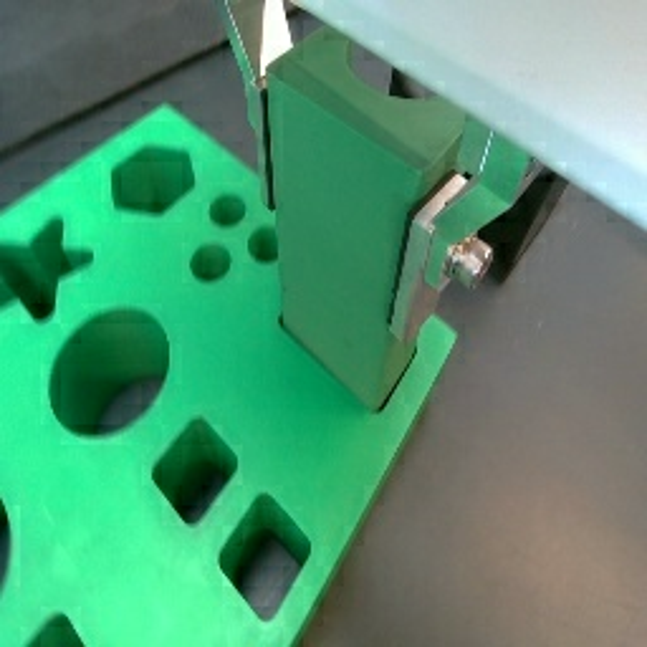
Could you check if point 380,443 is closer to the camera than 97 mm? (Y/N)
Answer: N
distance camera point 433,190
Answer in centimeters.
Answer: 11.1 cm
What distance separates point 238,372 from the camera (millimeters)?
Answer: 184 mm
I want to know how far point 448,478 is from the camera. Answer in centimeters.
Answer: 21.8 cm
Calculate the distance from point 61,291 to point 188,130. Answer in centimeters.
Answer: 11.7 cm
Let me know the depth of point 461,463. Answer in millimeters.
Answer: 222 mm
